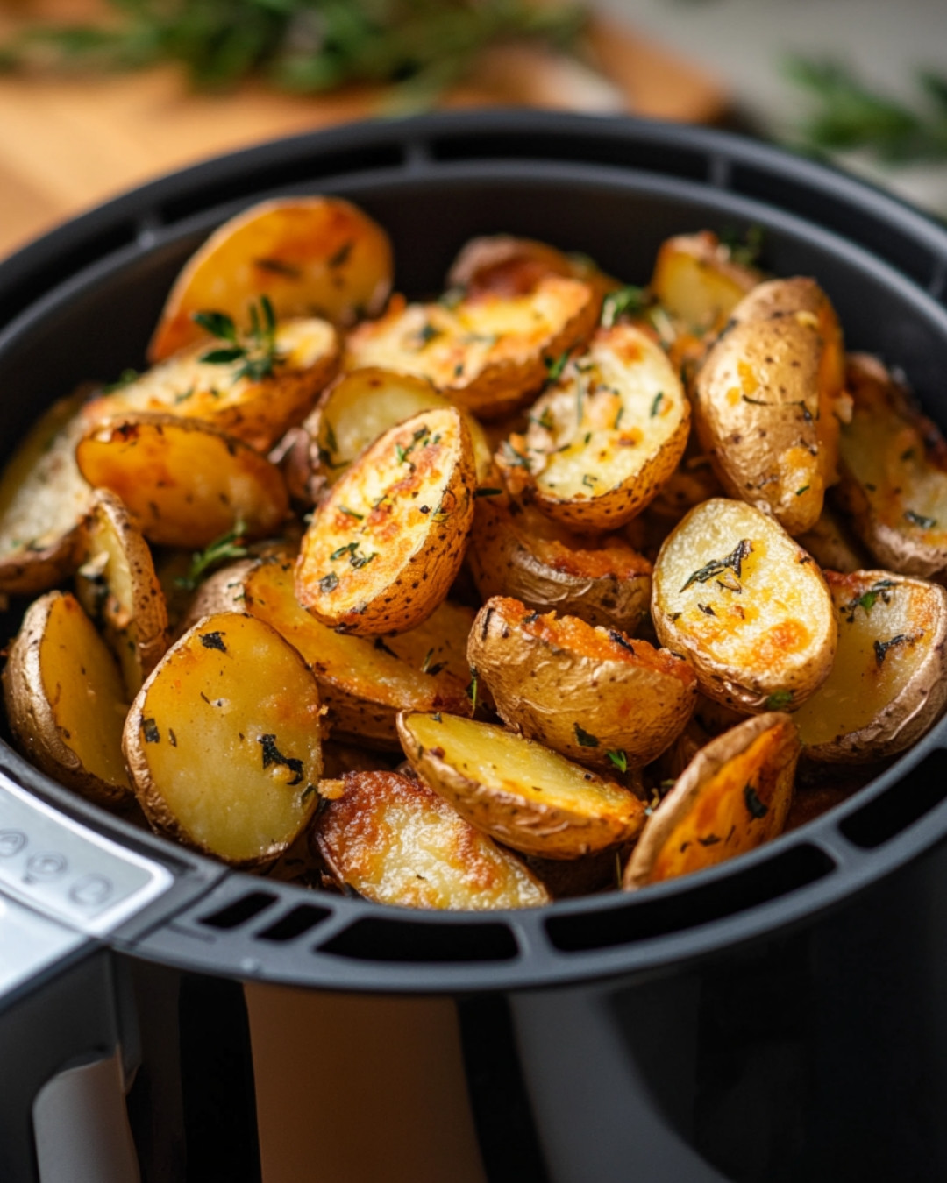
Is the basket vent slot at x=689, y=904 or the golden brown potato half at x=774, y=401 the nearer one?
The basket vent slot

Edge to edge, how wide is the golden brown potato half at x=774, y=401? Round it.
0.03 m

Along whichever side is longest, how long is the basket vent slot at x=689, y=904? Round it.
0.05 m

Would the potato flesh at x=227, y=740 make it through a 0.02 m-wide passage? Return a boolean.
False

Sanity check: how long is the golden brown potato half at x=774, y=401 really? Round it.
0.05 m

